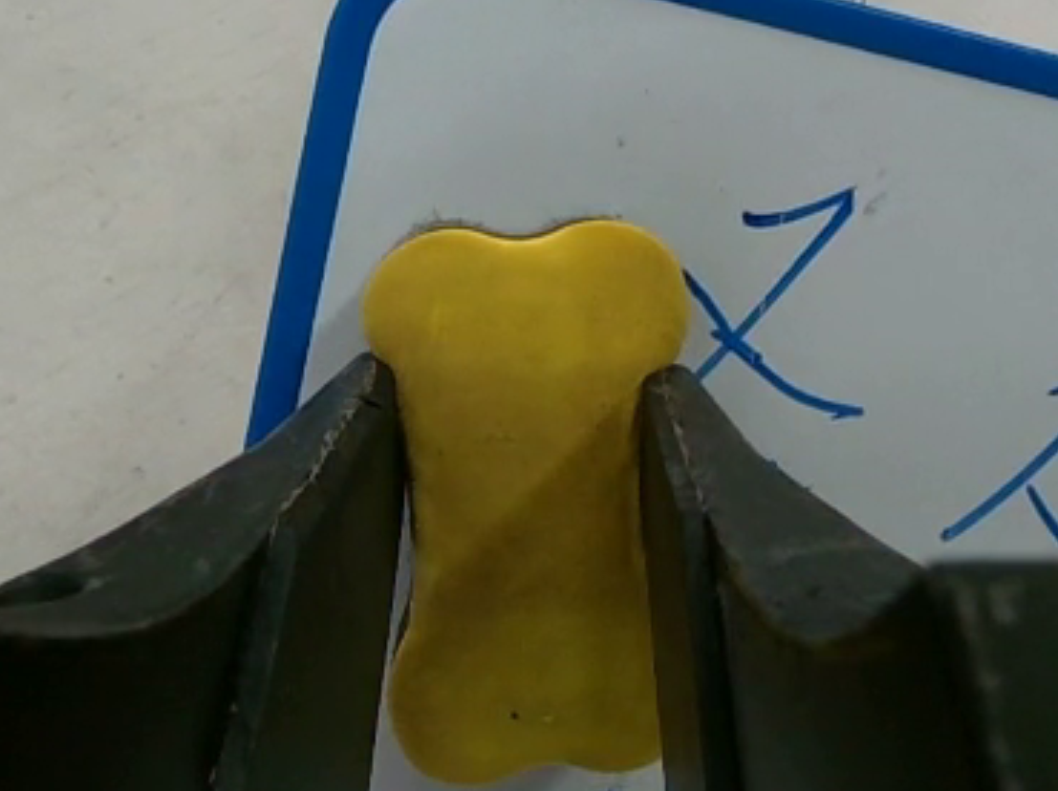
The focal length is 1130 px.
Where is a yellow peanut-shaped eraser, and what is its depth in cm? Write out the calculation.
Position in the image: (520, 480)
Edge pixels: (522, 240), (551, 766)
Size in the image = √((551 − 522)² + (766 − 240)²) = 527 px
Actual size ≈ 7.0 cm
Depth = focal length × actual size ÷ size in the image = 1130 × 7.0 ÷ 527 = 15.0 cm
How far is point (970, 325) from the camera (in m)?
0.160
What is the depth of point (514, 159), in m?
0.148
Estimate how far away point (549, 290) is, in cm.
13.8
